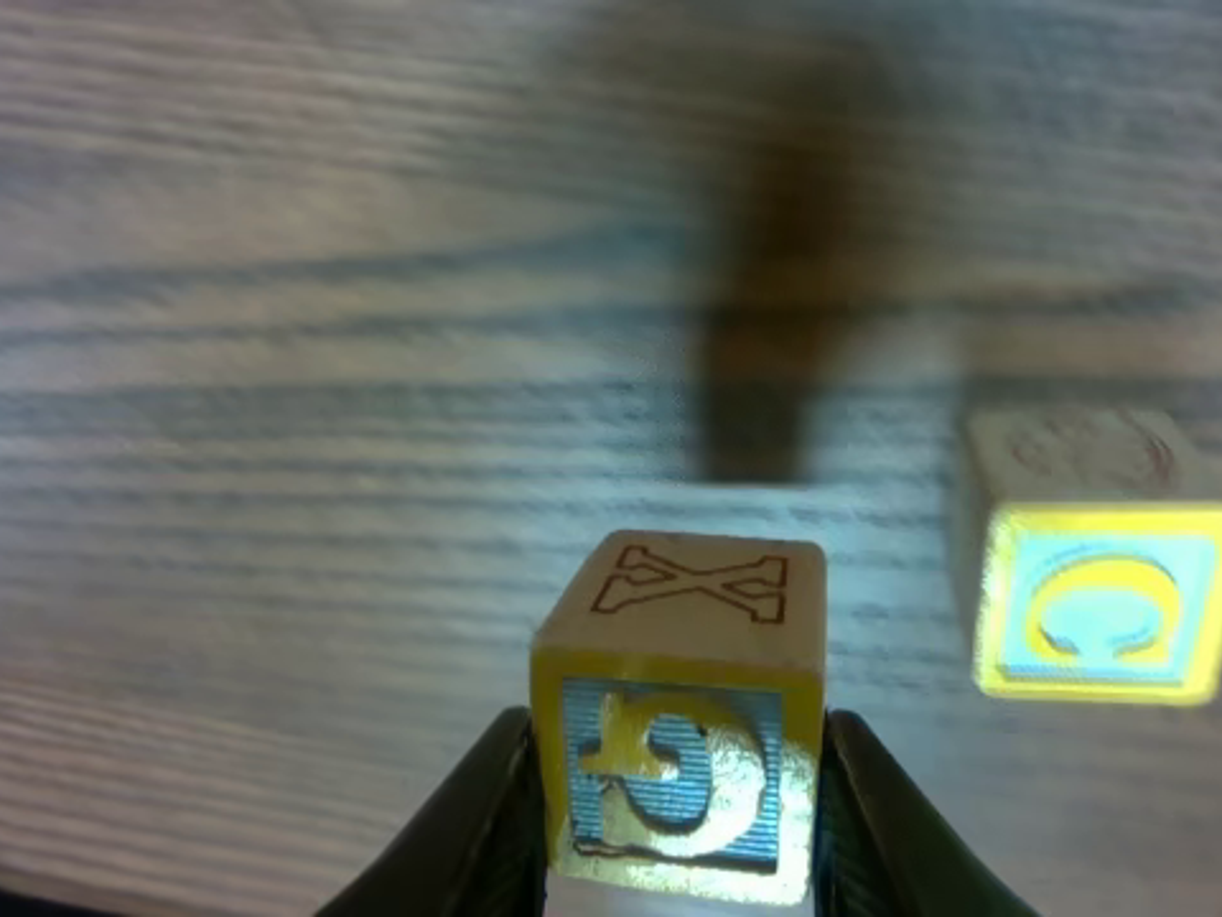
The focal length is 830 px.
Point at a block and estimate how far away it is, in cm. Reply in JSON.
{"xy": [681, 635], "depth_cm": 8.5}
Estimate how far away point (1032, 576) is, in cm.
10.3
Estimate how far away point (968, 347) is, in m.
0.122
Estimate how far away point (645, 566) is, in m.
0.100
